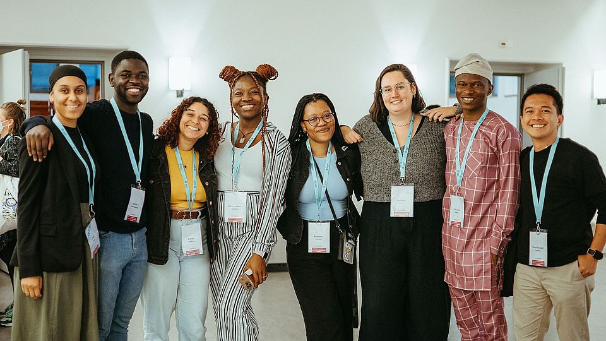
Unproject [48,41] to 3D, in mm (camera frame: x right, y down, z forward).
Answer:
(-2727, -1376, 5625)

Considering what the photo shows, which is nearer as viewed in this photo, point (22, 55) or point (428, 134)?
point (428, 134)

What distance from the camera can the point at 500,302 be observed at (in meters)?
2.93

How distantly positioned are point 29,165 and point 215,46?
156 inches

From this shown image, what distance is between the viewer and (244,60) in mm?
6047

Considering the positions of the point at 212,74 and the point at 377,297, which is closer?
the point at 377,297

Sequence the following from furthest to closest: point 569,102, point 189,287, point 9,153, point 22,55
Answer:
point 569,102, point 22,55, point 9,153, point 189,287

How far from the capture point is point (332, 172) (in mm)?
3033

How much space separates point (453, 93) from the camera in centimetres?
719

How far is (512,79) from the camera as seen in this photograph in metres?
7.42

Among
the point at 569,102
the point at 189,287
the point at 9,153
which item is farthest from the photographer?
the point at 569,102

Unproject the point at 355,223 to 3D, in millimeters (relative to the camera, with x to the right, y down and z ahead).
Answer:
(317, 317, 3156)

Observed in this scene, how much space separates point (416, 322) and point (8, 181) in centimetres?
293

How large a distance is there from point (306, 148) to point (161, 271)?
1.06m

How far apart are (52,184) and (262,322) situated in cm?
245

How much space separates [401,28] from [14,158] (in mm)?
4509

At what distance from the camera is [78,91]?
2.47m

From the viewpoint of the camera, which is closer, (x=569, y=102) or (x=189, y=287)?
(x=189, y=287)

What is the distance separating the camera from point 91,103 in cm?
270

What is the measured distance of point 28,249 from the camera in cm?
230

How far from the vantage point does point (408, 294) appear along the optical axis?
117 inches

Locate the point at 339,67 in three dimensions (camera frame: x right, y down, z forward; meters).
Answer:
(0.44, -1.23, 6.25)

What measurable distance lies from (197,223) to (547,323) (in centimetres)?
195
